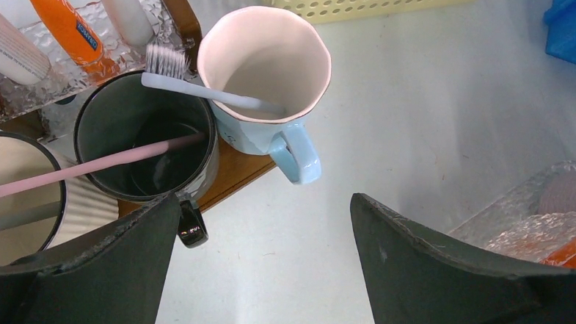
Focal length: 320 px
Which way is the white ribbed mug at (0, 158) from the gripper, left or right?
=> left
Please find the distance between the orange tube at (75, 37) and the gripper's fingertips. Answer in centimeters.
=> 20.2 cm
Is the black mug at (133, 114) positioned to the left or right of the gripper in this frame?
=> left
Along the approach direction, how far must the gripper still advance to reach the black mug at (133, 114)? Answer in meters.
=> 0.112 m
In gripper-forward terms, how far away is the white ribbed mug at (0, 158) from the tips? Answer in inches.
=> 2.0 in
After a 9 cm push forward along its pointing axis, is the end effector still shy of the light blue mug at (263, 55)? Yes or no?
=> yes
